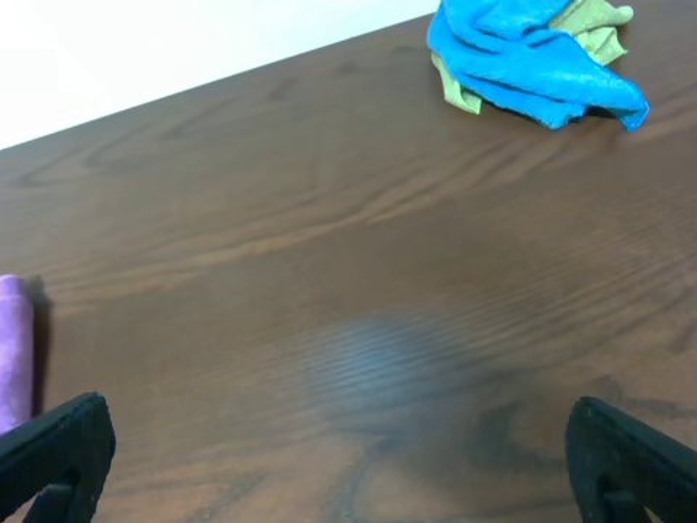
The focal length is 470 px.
Tell me which of the spot at <180, 228> and the spot at <179, 315> sits nearer to the lens.
Answer: It looks like the spot at <179, 315> is nearer.
Depth estimate for the blue cloth at <527, 58>, please. (in cm)
Answer: Looks like 43 centimeters.
How much depth separates the spot at <674, 500> from the spot at <243, 185>? (in cm)
Answer: I'd say 41 centimeters.
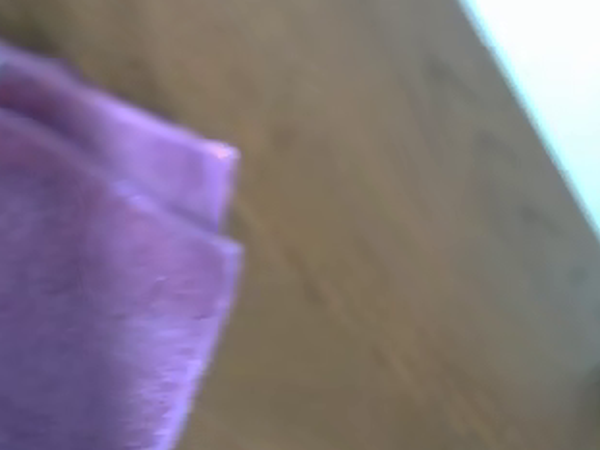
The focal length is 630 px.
Tell me which of the spot at <502, 354> and the spot at <244, 72> sits nearer to the lens.
Answer: It looks like the spot at <244, 72> is nearer.
Depth estimate for the spot at <31, 226>, please. (in cm)
Answer: Looks like 21 centimeters.
How much depth separates the spot at <43, 275> from the spot at <222, 416>? (in cm)
Answer: I'd say 13 centimeters.
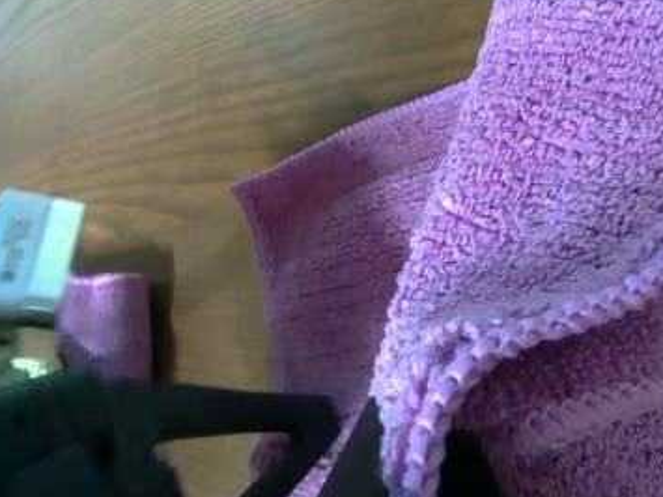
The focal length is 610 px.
Tell me which of the cloth at <600, 202> and the spot at <167, 492> sits nearer to the lens.
Answer: It looks like the cloth at <600, 202> is nearer.
Depth estimate for the spot at <325, 488>, please. (in cm)
Answer: Looks like 6 centimeters.
